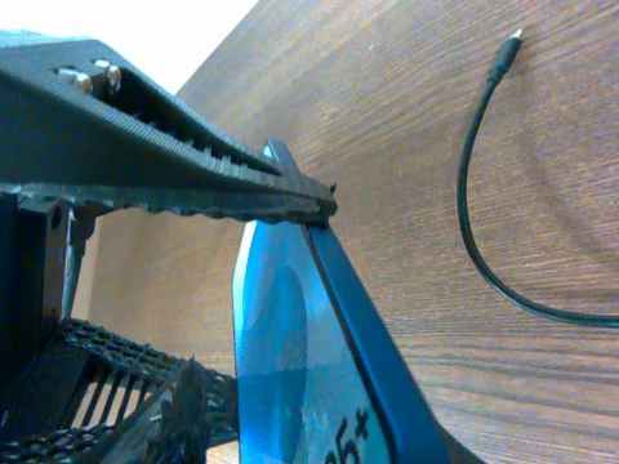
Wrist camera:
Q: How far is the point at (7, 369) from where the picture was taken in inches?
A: Estimated at 4.7 inches.
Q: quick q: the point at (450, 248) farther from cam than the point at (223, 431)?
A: yes
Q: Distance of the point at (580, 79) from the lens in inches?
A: I'd estimate 7.9 inches.
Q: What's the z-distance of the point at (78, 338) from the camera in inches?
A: Roughly 5.7 inches.
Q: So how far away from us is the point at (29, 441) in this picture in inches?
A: Around 4.3 inches.
